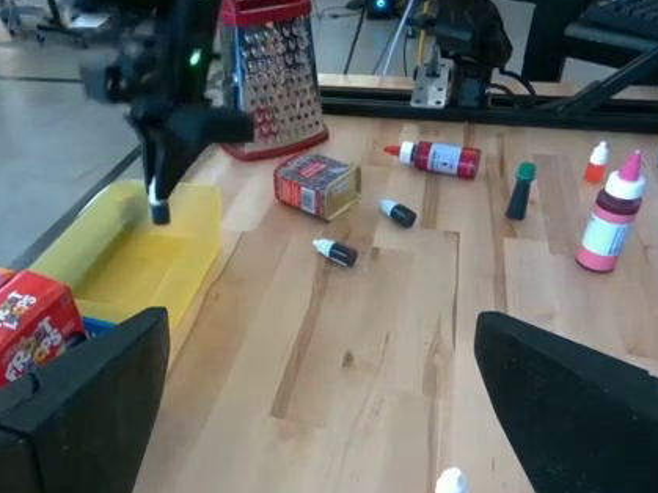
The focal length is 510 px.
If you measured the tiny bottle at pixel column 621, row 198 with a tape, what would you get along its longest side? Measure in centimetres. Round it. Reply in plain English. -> The true length of the tiny bottle at pixel column 621, row 198, not its pixel size, is 10 cm.
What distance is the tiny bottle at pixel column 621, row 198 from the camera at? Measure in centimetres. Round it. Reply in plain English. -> By my estimate, the tiny bottle at pixel column 621, row 198 is 39 cm from the camera.
